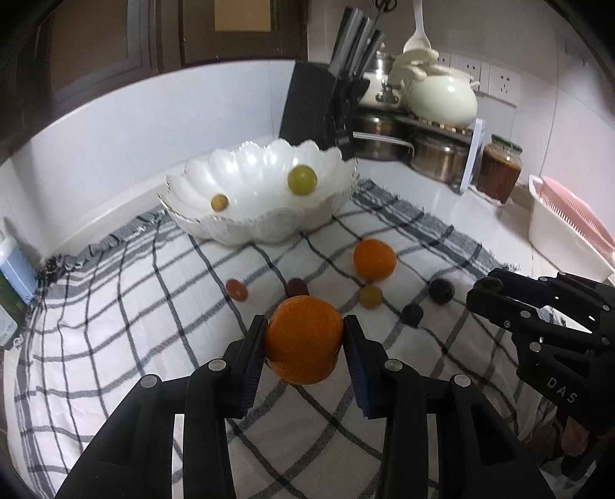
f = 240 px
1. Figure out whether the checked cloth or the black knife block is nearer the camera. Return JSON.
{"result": "checked cloth"}
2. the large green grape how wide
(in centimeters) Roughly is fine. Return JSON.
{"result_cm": 5}
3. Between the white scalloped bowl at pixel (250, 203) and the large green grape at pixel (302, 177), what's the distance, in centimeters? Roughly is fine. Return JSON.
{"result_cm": 9}
